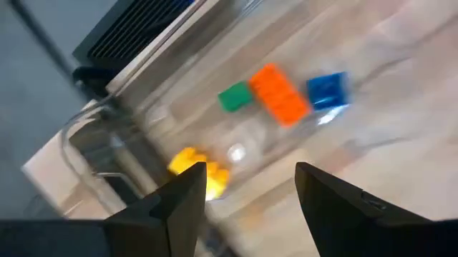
What's the biggest dimension of the green block at [236, 97]?
Answer: ~3.1 centimeters.
Roughly how long would you say the orange block at [283, 101] is?
Answer: ~6.5 centimeters.
gripper aperture needed for the orange block at [283, 101]?
Answer: ~3.4 centimeters.
